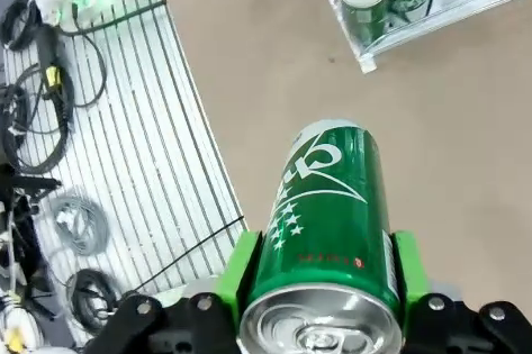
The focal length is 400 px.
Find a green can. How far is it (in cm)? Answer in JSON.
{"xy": [317, 324], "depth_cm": 10.2}
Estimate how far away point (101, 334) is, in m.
0.085
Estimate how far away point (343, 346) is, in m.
0.105
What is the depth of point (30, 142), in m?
0.746
